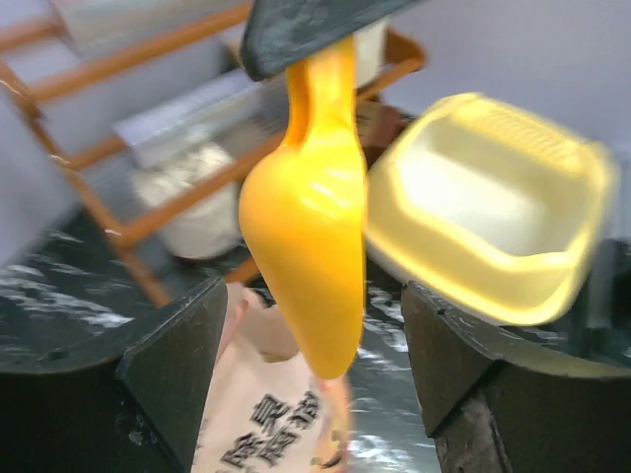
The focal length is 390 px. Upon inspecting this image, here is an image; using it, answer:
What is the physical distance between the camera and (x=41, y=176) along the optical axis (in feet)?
1.71

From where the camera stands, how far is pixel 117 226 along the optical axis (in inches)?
13.94

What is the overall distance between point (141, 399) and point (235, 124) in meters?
0.43

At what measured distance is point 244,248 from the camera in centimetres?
54.9

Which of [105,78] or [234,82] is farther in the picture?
[234,82]

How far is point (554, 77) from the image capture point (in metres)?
0.66

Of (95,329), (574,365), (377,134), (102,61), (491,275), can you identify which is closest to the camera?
(574,365)

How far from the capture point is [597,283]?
55.3cm

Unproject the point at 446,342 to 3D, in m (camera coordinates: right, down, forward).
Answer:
(0.033, 0.026, 0.099)

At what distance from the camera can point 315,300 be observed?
0.516 ft

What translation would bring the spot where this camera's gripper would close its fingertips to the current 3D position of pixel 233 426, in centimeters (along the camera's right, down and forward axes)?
(-4.8, 9.1, 7.7)

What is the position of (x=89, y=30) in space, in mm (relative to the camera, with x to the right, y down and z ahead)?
(-177, -163, 295)

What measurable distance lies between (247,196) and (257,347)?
0.442ft

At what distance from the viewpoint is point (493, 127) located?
60.1 centimetres

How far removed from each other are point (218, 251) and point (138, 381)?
444 mm

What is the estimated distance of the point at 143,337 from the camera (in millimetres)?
86

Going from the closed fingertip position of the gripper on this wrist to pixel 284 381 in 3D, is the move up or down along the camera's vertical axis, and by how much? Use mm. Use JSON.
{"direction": "down", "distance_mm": 72}

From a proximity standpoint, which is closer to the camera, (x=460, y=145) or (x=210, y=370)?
(x=210, y=370)

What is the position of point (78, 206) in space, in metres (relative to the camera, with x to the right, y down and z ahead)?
(-0.359, -0.051, 0.574)

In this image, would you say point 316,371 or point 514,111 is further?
point 514,111

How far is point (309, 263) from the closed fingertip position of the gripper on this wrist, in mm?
10

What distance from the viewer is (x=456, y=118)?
607 mm

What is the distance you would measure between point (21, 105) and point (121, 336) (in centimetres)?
28.4

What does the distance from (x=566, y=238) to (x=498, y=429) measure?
0.44 meters

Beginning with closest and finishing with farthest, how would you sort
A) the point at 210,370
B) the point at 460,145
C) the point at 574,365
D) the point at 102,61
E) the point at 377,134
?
the point at 574,365 → the point at 210,370 → the point at 102,61 → the point at 377,134 → the point at 460,145

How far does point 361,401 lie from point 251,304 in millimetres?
238

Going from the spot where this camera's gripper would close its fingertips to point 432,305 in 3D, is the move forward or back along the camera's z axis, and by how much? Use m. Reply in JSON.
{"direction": "back", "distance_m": 0.035}
